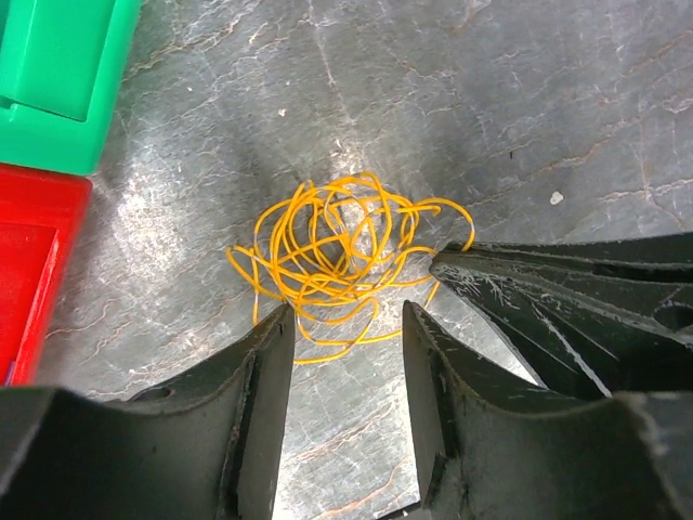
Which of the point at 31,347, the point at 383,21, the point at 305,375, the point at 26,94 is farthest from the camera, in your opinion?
the point at 305,375

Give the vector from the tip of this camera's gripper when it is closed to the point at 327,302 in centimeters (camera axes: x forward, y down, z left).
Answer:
(3.7, -0.1, 0.9)

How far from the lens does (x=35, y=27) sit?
0.333 feet

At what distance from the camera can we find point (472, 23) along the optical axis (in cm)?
17.2

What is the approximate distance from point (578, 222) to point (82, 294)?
0.23 meters

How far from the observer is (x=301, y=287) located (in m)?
0.18

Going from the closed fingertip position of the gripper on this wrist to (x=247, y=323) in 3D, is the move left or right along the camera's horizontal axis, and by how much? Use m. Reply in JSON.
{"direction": "left", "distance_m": 0.043}

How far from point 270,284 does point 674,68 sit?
0.709ft

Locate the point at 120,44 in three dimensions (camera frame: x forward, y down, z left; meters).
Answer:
(0.117, -0.060, 0.065)

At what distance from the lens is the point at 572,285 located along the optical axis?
0.13 metres

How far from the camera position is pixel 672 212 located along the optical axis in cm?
22.7

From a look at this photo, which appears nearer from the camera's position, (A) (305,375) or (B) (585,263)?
(B) (585,263)

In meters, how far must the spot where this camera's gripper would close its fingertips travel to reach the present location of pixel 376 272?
0.05

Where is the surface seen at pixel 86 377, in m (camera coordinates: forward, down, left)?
(0.172, 0.048, 0.109)

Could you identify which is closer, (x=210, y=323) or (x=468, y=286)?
(x=468, y=286)

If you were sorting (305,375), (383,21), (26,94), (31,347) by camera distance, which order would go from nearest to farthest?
1. (26,94)
2. (31,347)
3. (383,21)
4. (305,375)

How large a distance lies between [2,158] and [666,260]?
182 mm

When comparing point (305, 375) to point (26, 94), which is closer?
point (26, 94)

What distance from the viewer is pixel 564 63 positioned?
18.7 cm

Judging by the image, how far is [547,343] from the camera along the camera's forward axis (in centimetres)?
14.5

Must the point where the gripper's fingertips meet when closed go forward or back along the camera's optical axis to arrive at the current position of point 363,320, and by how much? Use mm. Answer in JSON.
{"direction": "forward", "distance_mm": 48}

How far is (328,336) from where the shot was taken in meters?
0.20

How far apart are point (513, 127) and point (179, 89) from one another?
0.14 meters

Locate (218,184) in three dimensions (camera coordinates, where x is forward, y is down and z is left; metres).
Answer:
(0.164, -0.030, 0.052)

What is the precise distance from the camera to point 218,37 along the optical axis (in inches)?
5.91

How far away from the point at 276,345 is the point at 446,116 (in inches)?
4.80

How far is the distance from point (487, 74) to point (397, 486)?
0.696 feet
